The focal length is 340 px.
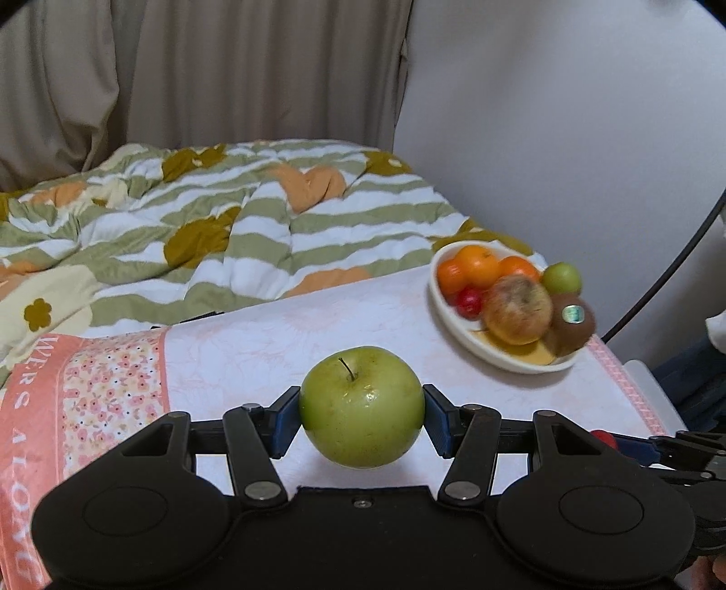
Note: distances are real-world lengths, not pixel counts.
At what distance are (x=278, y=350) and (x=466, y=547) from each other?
26.0 cm

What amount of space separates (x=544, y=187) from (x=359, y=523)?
0.97 metres

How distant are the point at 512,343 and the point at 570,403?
0.310 ft

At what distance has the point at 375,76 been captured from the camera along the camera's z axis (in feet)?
3.79

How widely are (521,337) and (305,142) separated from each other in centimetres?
112.6

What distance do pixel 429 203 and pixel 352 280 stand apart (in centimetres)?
44.9

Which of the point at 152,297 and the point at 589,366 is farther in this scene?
the point at 152,297

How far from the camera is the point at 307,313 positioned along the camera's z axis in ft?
1.07

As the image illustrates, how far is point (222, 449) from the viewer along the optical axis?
0.10m

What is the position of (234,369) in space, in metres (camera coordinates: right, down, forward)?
(-0.108, 0.044, 0.268)

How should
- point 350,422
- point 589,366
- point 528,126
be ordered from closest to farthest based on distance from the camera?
point 350,422
point 589,366
point 528,126

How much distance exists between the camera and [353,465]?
128 millimetres

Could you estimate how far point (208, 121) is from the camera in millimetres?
1048

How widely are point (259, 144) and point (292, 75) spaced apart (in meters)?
0.33

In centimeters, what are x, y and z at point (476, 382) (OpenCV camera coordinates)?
(10.5, 6.2, 30.1)

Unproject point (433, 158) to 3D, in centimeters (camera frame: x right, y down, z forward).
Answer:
(25.8, -58.4, 114.7)

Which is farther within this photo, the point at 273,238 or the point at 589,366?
the point at 273,238

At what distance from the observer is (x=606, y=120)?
0.56m

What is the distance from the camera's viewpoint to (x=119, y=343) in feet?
0.87

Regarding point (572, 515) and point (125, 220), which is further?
point (125, 220)

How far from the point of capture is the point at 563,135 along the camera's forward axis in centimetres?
68.1

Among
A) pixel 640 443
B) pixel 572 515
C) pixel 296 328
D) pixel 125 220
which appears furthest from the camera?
pixel 125 220

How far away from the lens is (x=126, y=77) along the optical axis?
71.0 cm
